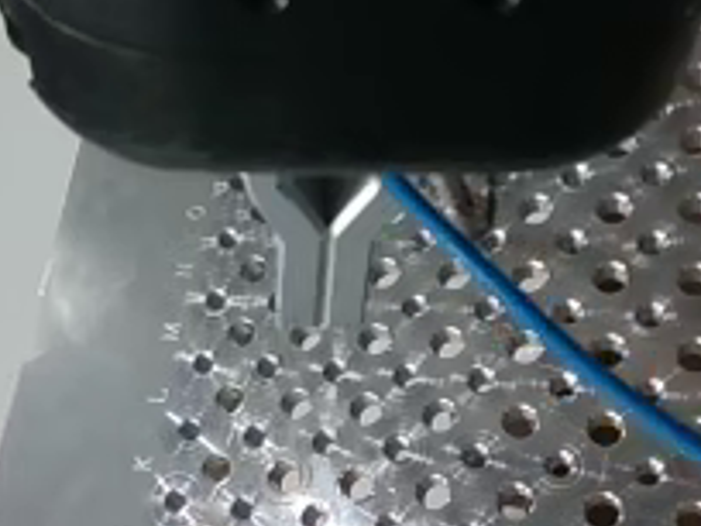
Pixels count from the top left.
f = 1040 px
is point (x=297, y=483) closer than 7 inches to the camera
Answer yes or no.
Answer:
No.
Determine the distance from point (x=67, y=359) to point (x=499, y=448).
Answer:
5 inches.
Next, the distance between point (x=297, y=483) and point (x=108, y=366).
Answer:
3 inches.
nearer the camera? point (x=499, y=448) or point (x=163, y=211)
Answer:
Point (x=499, y=448).
